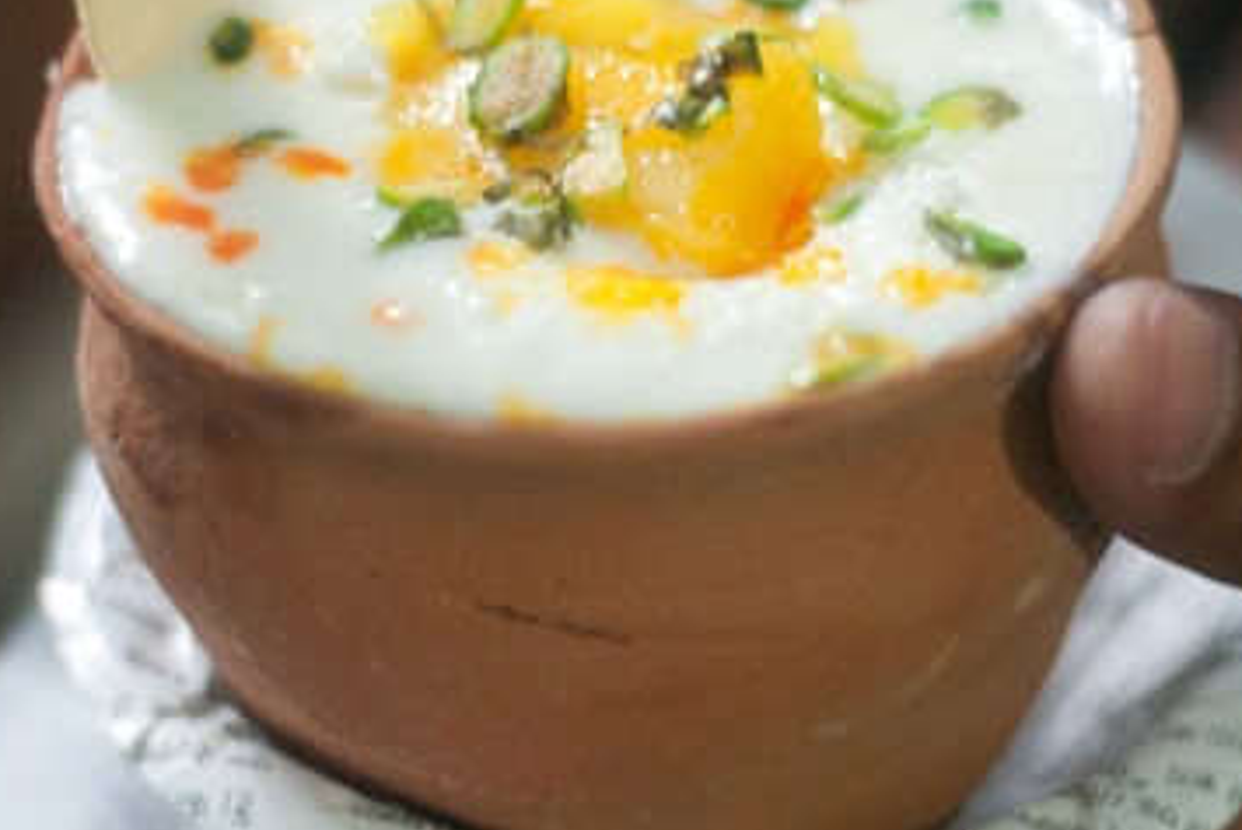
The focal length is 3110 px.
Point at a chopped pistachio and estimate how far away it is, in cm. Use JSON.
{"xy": [848, 358], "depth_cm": 20.3}
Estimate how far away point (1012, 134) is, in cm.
22.5
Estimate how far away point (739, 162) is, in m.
0.22
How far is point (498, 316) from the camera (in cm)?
20.8
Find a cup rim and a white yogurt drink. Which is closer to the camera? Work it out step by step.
Cup rim: pixel (725, 422), depth: about 19.7 cm
White yogurt drink: pixel (617, 124), depth: about 22.4 cm
Comparison: 19.7 < 22.4
Closer: cup rim
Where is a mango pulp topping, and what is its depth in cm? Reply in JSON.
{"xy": [624, 82], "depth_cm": 23.0}
